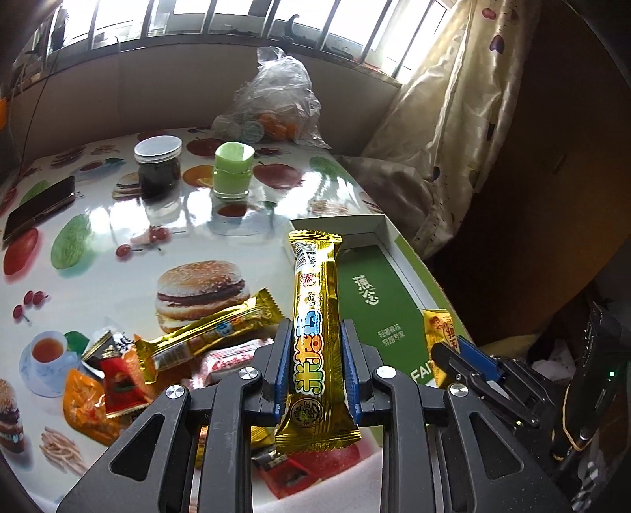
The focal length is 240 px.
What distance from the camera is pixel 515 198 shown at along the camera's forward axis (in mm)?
599

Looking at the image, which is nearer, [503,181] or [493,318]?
[503,181]

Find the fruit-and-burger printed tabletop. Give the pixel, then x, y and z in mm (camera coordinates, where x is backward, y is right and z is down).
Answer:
[118, 245], at (-207, -218, -22)

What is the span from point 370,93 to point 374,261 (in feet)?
1.862

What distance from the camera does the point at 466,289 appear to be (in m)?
0.849

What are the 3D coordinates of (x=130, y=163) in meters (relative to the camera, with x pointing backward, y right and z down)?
(-0.295, -0.307, -0.171)

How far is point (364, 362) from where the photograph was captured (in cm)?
8.4

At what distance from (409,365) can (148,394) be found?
0.808 ft

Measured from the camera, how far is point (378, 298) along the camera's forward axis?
27.0cm

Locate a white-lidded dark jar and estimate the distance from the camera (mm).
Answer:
(158, 166), 250 mm

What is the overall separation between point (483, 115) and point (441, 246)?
1.319 feet

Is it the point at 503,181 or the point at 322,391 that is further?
the point at 503,181

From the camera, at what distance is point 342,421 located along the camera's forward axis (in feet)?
0.286

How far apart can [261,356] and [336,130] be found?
2.258ft

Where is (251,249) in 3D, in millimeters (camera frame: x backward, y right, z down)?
(-263, -69, -17)

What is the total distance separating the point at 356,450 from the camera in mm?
161

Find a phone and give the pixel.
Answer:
(40, 205)

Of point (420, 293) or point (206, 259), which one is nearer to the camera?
point (206, 259)

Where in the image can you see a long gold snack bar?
(316, 316)

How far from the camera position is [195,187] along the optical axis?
301 millimetres

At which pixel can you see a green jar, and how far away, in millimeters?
(233, 170), 273 millimeters

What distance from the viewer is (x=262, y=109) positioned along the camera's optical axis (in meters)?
0.382

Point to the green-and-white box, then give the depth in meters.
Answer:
[379, 304], 0.265 meters
